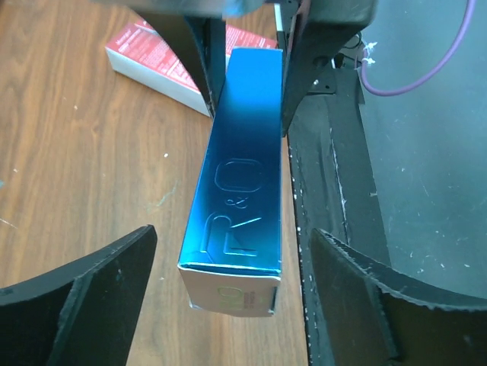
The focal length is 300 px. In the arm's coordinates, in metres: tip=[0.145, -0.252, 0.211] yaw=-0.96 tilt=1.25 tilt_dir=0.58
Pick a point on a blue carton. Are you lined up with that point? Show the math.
Blue carton: pixel (229, 266)
Spot straight below the gripper: (232, 234)
Error right in the picture ~ -0.002 m
Error up in the picture ~ -0.020 m
Picture right, in the arm's axes = (cos(yaw), sin(yaw)) = (cos(-0.96), sin(-0.96)) = (0.574, -0.819)
Picture up, in the arm's axes = (-sin(yaw), cos(yaw)) = (0.819, 0.574)
Move = error right * picture right + error up * picture up = -0.002 * (0.574, -0.819) + (-0.020) * (0.819, 0.574) = (-0.018, -0.010) m
Target = tip + move = (0.145, -0.252) + (-0.018, -0.010) = (0.127, -0.262) m
Length of the move = sqrt((-0.018)**2 + (-0.010)**2) = 0.021 m
Lined up (within 0.02 m)? 0.021 >= 0.02, so no
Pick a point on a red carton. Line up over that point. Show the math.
Red carton: pixel (139, 55)
Spot straight below the gripper: (232, 234)
Error right in the picture ~ -0.120 m
Error up in the picture ~ 0.272 m
Picture right, in the arm's axes = (cos(yaw), sin(yaw)) = (cos(-0.96), sin(-0.96)) = (0.574, -0.819)
Picture up, in the arm's axes = (-sin(yaw), cos(yaw)) = (0.819, 0.574)
Move = error right * picture right + error up * picture up = -0.120 * (0.574, -0.819) + 0.272 * (0.819, 0.574) = (0.154, 0.254) m
Target = tip + move = (0.145, -0.252) + (0.154, 0.254) = (0.299, 0.002) m
Length of the move = sqrt(0.154**2 + 0.254**2) = 0.297 m
Lined up to begin with (within 0.02 m)? 0.297 >= 0.02, so no
